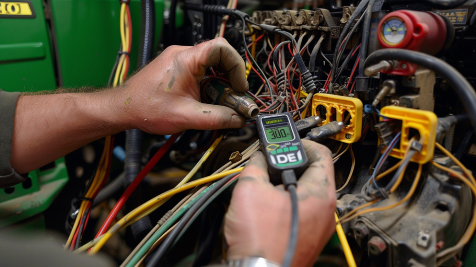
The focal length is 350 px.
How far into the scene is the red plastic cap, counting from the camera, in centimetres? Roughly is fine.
54 centimetres
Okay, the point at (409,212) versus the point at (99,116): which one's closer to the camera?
the point at (409,212)
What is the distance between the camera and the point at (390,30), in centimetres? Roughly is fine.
57 centimetres
